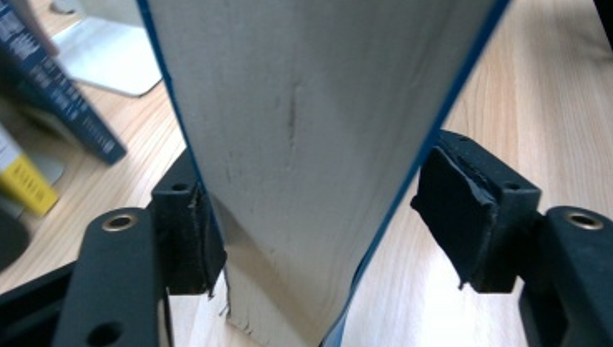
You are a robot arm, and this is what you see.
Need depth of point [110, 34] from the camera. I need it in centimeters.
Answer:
Point [110, 34] sits about 32.5 cm away.
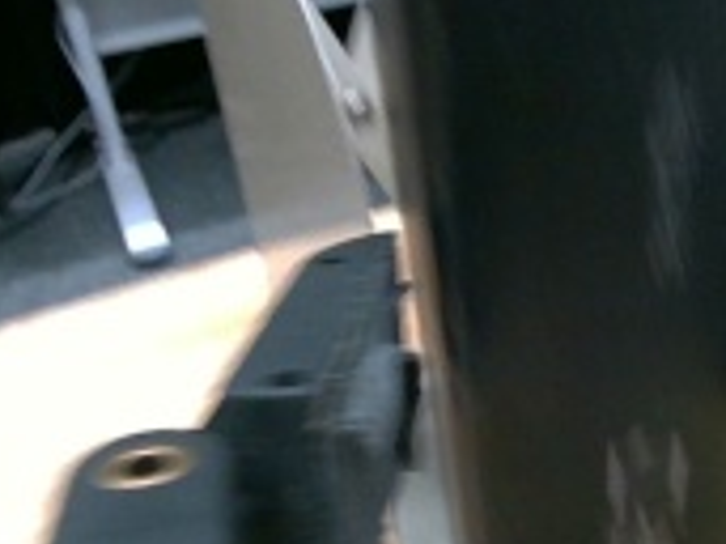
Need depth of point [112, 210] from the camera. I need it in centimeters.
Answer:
Point [112, 210] sits about 182.3 cm away.
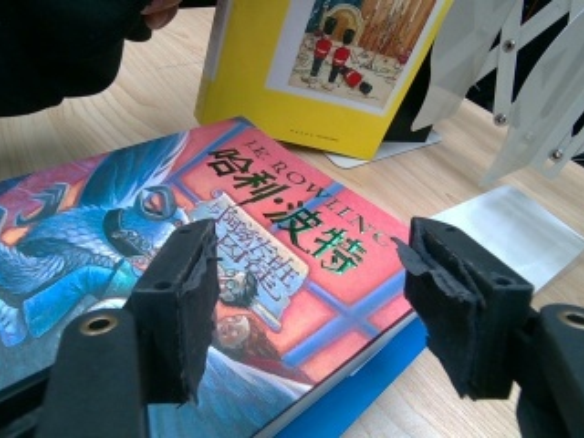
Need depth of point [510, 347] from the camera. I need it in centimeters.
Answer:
Point [510, 347] sits about 7.2 cm away.
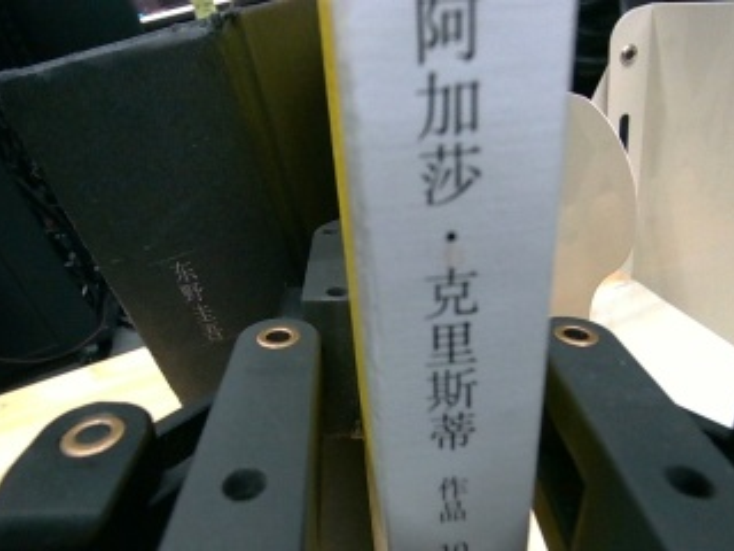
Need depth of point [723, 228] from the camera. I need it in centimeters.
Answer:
Point [723, 228] sits about 25.3 cm away.
